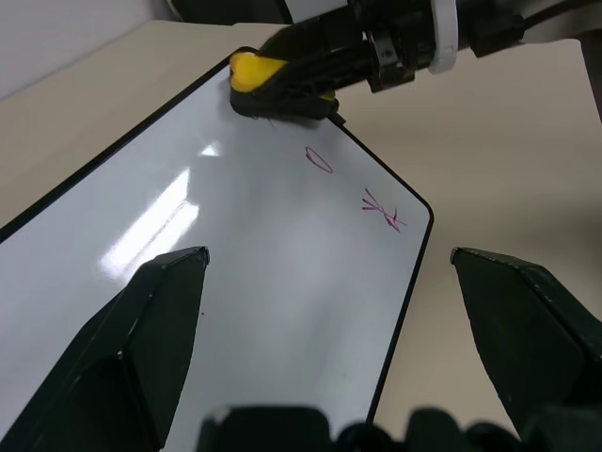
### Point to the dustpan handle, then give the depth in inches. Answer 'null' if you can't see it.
null

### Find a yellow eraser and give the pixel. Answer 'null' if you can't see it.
x=256, y=72

